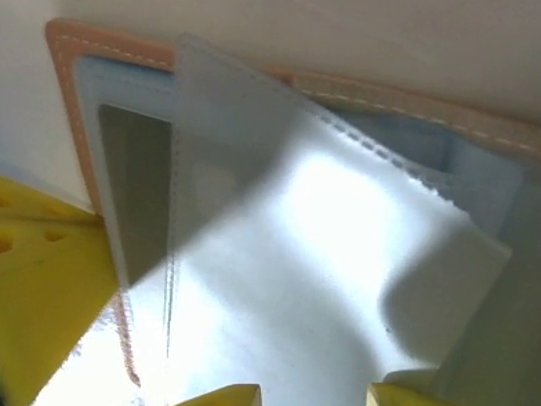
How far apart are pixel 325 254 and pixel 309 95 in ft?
0.079

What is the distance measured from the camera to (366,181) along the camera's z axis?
0.070m

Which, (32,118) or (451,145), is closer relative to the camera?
(451,145)

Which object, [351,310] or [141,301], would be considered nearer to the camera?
[351,310]

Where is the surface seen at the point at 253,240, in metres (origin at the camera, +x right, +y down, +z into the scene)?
(-0.003, 0.006, 0.087)

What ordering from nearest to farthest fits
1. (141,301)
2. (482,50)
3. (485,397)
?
(482,50), (485,397), (141,301)

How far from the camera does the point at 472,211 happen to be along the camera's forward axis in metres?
0.066

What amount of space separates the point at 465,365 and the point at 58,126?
4.09 inches

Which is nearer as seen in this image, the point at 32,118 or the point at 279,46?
the point at 279,46

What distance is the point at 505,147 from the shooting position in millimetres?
68

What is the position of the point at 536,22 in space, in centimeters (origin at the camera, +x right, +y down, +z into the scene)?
(3.1, -2.1, 6.1)

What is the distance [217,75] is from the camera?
0.276 ft

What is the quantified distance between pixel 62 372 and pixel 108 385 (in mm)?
30

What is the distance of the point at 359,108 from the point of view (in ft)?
0.255

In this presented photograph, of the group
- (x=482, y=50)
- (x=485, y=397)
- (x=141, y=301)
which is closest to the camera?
(x=482, y=50)

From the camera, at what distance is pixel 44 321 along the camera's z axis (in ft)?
0.371

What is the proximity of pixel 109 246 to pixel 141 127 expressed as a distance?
0.040m

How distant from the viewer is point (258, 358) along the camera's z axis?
0.101 m

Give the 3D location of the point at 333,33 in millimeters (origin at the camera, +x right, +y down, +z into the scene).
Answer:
(9, -24, 77)

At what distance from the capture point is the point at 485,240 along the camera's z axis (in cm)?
6.7

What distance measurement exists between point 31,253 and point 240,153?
0.189 ft

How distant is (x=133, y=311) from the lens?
5.32 inches

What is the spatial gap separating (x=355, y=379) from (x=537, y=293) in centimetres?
3.2
